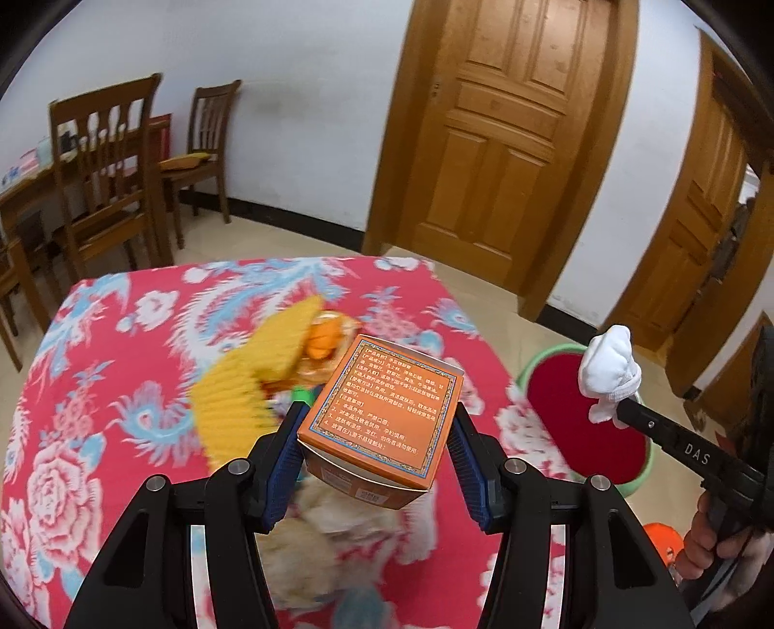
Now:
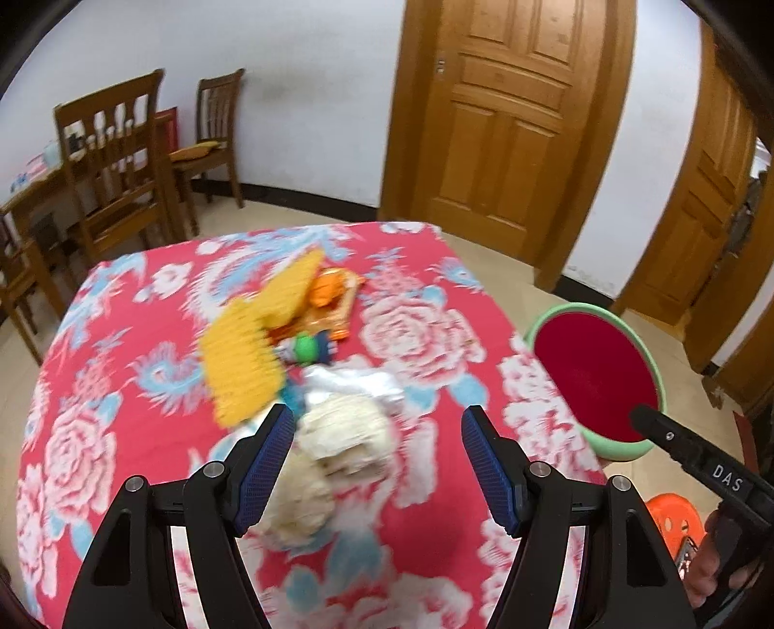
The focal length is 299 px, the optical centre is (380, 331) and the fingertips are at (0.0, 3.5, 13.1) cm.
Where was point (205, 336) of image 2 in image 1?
[195, 383]
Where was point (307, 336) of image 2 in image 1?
[304, 390]
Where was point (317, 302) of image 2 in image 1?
[315, 353]
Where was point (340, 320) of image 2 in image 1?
[336, 371]
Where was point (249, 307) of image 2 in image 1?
[244, 359]
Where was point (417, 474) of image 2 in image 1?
[418, 533]
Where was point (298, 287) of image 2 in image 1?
[296, 338]
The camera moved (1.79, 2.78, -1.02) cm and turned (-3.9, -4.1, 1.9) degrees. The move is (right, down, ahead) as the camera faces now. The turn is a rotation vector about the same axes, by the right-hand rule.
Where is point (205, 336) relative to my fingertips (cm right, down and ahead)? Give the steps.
Match in image 1: (195, 383)
Lens distortion: too large to triangulate
Estimated depth ~ 20.3 cm
Right of the camera ~ -13.5 cm
Down from the camera ~ 0.4 cm
From the fingertips = (right, down, depth) - fingertips = (-13.5, 0.4, 20.3) - (0.0, 3.5, 13.1) = (-13.5, -3.1, 7.2) cm
Is that point where the fingertips would close? no
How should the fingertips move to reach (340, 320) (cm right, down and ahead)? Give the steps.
Match in image 1: (336, 371)
Lens distortion: small
Corrected for the turn = (336, 371) rotated by (3.9, 4.1, -1.9) degrees = (359, 351)
Disparity in y = 351 - 320 = 31 px
Pixels from centre = 351 - 331 = 20 px
Depth = (focal length * move down - pixels from centre * move ahead) / disparity = (299 * 2.78 - 20 * (-1.02)) / 31 = (831.22 - (-20.4)) / 31 = 851.62 / 31 = 27.5 cm
Right of the camera = (x - centre x) * depth / focal length = (340 - 380) * 27.5 / 299 = -3.7 cm
Down from the camera = (y - centre y) * depth / focal length = (320 - 331) * 27.5 / 299 = -1.0 cm
From the fingertips = (right, down, depth) - fingertips = (-3.7, -1.0, 27.5) - (0.0, 3.5, 13.1) = (-3.7, -4.5, 14.4) cm
Is that point where the fingertips would close? no
